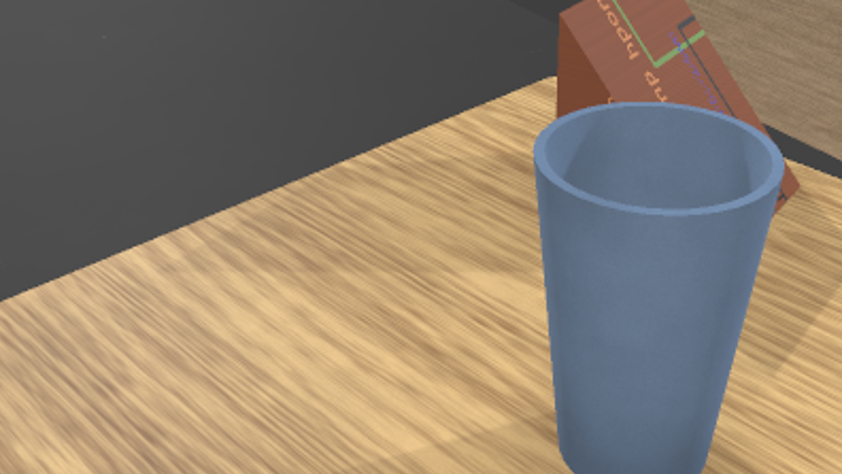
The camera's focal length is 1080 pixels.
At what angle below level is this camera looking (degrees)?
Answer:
31
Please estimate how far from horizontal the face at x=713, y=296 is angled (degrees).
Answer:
84
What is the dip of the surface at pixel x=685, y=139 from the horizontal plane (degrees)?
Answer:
84
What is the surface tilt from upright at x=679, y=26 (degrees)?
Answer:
41
